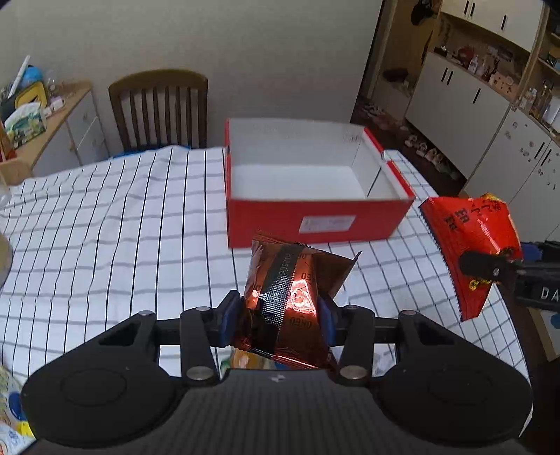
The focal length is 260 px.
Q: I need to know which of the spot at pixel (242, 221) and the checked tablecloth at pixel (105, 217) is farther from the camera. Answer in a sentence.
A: Between the spot at pixel (242, 221) and the checked tablecloth at pixel (105, 217), the greater distance from the camera belongs to the checked tablecloth at pixel (105, 217).
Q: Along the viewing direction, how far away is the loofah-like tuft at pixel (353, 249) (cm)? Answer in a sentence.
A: I can't spot any loofah-like tuft.
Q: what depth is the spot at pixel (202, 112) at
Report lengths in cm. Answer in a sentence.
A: From where the picture was taken, the spot at pixel (202, 112) is about 95.2 centimetres away.
